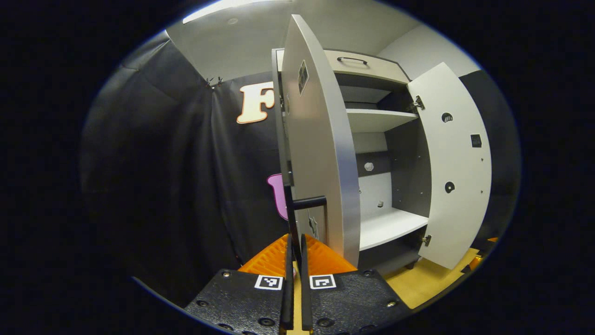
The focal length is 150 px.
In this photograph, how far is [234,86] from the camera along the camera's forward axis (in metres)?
0.748

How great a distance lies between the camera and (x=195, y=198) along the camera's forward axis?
1.698 feet

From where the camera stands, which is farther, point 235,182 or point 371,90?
point 235,182

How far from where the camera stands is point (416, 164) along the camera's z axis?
448 millimetres

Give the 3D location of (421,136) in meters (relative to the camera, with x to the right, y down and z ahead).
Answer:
(0.451, -0.138, 0.384)

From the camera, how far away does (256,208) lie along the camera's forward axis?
2.411ft

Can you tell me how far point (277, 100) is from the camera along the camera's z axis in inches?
12.78

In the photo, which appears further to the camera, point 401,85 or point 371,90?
point 371,90

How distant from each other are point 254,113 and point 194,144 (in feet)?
1.179

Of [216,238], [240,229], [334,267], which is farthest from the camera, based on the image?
[240,229]

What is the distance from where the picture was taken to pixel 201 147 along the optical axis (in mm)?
622

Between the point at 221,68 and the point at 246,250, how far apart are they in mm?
1445

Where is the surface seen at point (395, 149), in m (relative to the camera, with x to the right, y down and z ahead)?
(0.457, -0.105, 0.575)

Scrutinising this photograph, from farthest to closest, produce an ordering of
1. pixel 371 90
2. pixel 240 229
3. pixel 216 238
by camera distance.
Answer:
1. pixel 240 229
2. pixel 216 238
3. pixel 371 90

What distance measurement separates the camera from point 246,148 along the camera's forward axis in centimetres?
73.0

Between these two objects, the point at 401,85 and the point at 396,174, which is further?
the point at 396,174

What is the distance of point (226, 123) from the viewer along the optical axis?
0.731m

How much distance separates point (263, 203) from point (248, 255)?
406mm

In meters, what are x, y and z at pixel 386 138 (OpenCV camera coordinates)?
(0.444, -0.177, 0.633)

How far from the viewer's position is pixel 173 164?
402 millimetres

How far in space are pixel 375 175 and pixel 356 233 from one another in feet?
2.035

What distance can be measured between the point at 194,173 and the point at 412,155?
91.9 centimetres

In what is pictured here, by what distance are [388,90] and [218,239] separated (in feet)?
3.583
